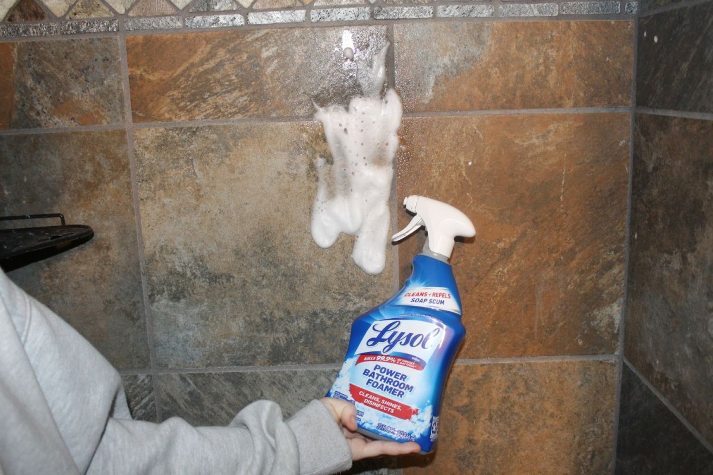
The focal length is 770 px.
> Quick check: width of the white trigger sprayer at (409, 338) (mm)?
113 millimeters
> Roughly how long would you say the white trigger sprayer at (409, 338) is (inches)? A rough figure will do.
10 inches
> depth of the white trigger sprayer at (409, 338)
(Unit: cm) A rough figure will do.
82 centimeters
